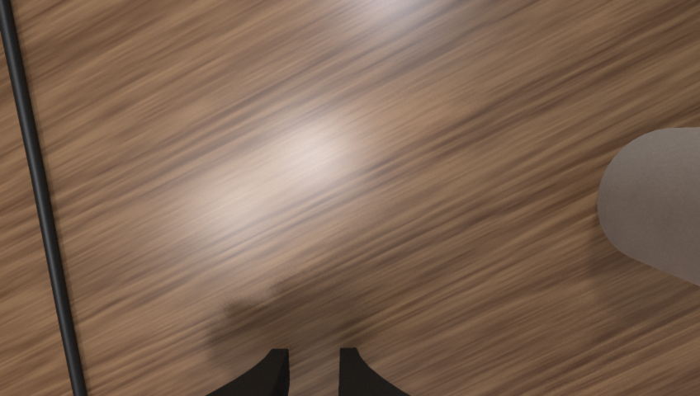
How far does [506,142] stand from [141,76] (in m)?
0.103

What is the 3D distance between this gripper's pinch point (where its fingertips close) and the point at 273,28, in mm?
97

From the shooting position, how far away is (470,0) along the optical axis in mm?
109

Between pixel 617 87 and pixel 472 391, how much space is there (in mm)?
99

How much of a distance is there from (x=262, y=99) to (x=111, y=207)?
0.054 m

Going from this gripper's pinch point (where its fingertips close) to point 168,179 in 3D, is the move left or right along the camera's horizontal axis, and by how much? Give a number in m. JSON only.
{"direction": "left", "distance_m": 0.041}

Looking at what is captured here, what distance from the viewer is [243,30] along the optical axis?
0.109m

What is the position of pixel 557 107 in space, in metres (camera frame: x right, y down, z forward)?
(0.058, -0.025, 0.113)

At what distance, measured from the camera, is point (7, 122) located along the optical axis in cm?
11.2

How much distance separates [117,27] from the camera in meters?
0.108

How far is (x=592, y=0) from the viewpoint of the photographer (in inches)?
4.29

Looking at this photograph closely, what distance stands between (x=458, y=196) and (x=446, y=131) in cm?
1.9

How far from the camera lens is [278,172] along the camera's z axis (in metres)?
0.115

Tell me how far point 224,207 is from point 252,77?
0.037 m

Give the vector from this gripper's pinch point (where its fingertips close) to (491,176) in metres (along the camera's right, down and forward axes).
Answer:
(0.051, -0.056, -0.005)

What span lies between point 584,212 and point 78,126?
0.481 ft

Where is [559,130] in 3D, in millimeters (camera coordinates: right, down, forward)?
(59, -19, 114)

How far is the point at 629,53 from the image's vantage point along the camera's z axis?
0.111 metres

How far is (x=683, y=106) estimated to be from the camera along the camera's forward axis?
114 mm

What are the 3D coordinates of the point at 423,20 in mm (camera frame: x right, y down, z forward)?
(20, -48, 109)

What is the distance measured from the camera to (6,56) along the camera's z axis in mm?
106
